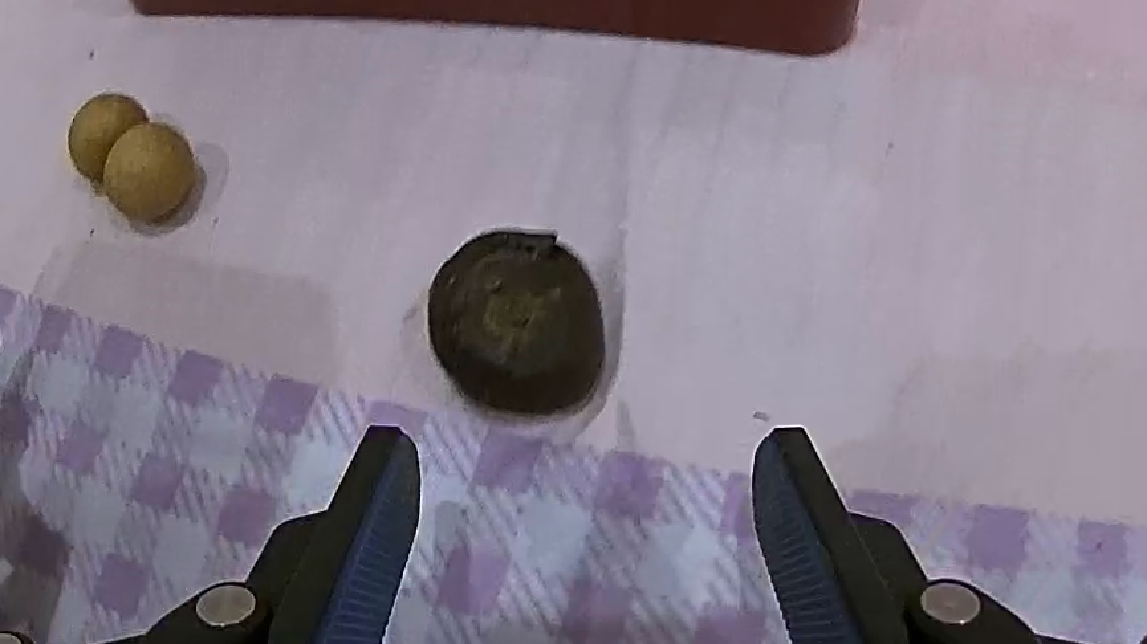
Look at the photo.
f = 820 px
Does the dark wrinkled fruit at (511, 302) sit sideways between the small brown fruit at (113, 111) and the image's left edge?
No
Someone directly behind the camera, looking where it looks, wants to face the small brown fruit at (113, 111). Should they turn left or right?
Left
